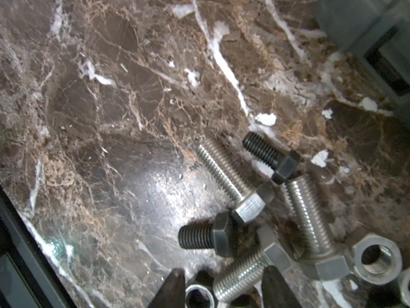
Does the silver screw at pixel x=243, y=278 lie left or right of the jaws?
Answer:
right
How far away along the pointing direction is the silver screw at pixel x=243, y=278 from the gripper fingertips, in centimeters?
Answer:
1.5cm
